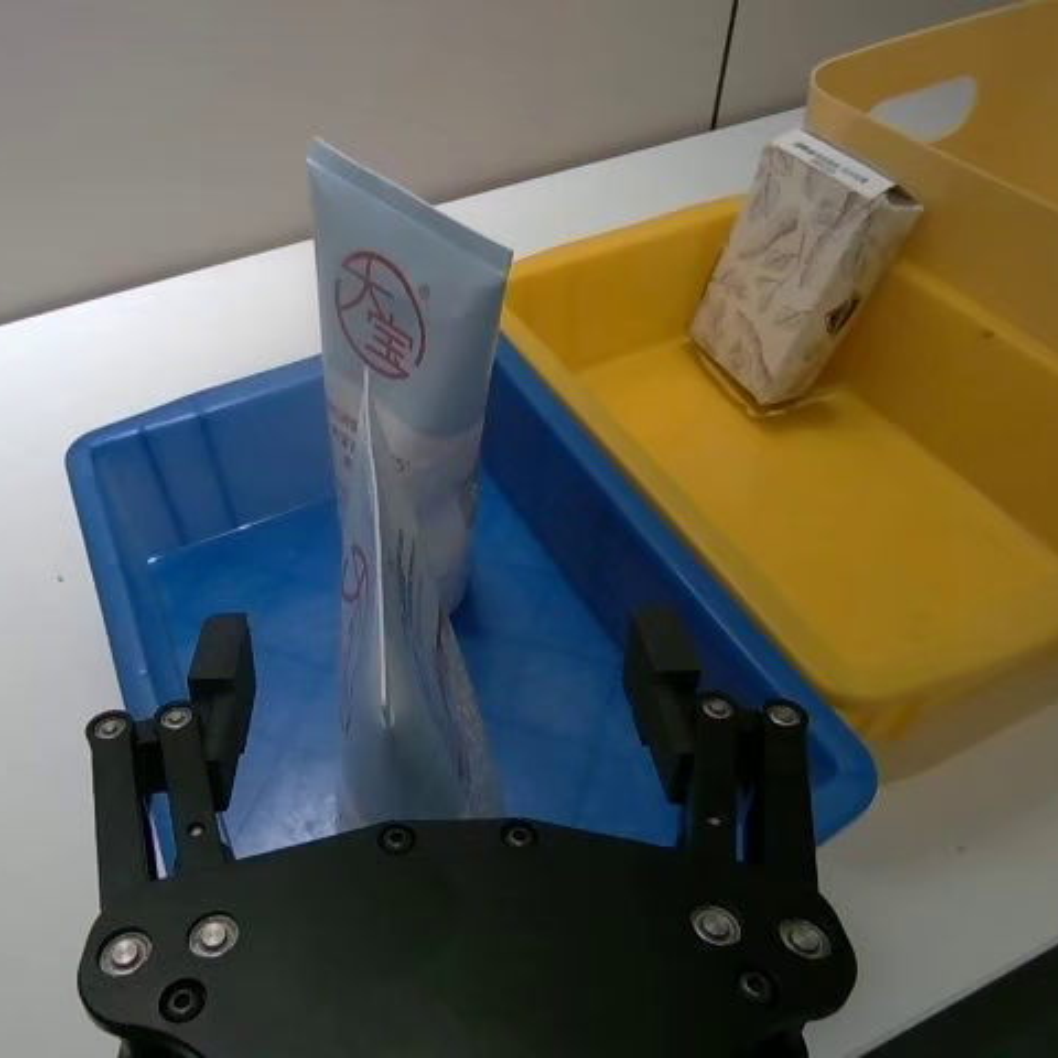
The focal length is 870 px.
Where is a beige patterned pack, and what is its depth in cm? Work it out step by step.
Pixel: (821, 225)
Edge pixels: (727, 373), (854, 162)
Size in pixels = √((854 − 727)² + (373 − 162)²) = 246 px
True size ≈ 10.8 cm
Depth = focal length × true size ÷ size in pixels = 870 × 10.8 ÷ 246 = 38.2 cm
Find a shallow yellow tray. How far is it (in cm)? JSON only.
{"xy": [913, 527], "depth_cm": 37.1}
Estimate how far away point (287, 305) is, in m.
0.522
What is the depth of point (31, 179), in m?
0.466
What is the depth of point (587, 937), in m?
0.105
